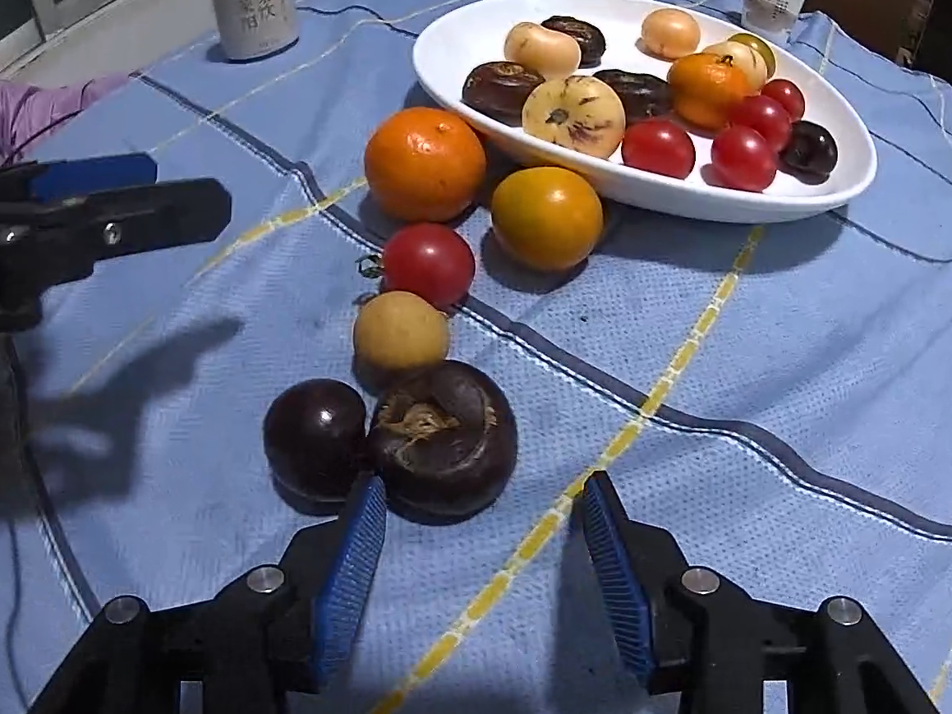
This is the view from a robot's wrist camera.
**Looking at the picture, what's the actual width of the wrinkled dark fruit near x=443, y=439 (cm)? Just the number.**
3.7

**Estimate how far from the lens the blue cloth is. Report lengths in cm. Just the number.**
14.5

**Which is at less depth: the white plate or the wrinkled dark fruit near x=443, y=439?**
wrinkled dark fruit

